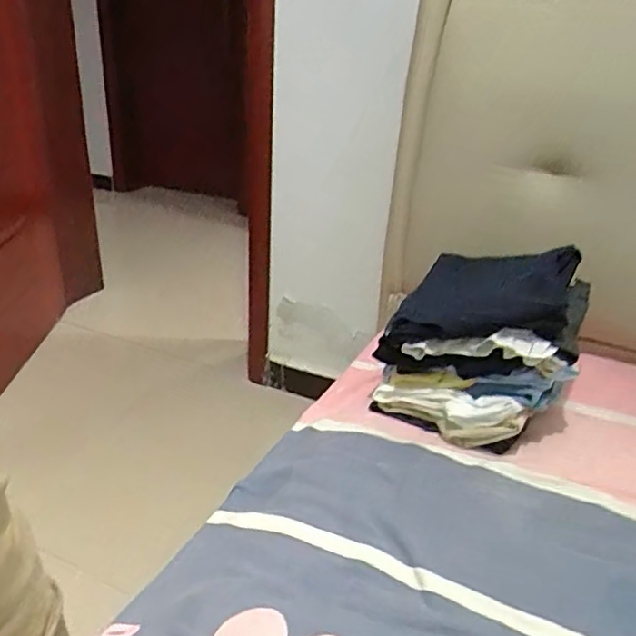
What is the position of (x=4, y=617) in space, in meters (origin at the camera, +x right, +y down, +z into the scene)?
(-0.139, 0.133, 0.274)

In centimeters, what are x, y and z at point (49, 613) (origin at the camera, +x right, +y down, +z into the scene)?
(-13.5, 14.9, 31.0)

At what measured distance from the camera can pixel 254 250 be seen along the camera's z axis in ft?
6.20

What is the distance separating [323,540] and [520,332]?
40.7cm

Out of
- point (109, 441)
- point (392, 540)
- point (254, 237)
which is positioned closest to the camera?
point (392, 540)

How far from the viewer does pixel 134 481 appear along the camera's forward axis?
223.6cm

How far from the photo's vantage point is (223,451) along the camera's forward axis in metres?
2.15

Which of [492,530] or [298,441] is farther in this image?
[298,441]

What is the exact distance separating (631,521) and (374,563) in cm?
37.5

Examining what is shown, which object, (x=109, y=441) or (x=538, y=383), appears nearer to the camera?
(x=538, y=383)

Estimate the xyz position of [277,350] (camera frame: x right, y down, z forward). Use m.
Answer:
(-0.121, 0.097, 1.850)

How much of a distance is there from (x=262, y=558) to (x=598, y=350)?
2.960 feet

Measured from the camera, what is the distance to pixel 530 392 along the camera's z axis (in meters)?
0.93

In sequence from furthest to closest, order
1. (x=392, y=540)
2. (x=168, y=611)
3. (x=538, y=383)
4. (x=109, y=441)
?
(x=109, y=441)
(x=538, y=383)
(x=392, y=540)
(x=168, y=611)

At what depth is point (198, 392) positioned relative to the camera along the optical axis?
2150mm

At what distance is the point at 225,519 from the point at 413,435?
33.0cm

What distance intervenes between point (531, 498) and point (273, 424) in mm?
1272

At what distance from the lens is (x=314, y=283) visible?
1786mm

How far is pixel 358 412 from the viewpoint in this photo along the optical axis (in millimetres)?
1063

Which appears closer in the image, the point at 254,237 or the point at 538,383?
the point at 538,383

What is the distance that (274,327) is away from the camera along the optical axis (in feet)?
6.12

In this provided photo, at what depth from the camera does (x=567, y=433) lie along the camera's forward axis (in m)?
0.99

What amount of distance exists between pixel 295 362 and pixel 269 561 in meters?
1.13
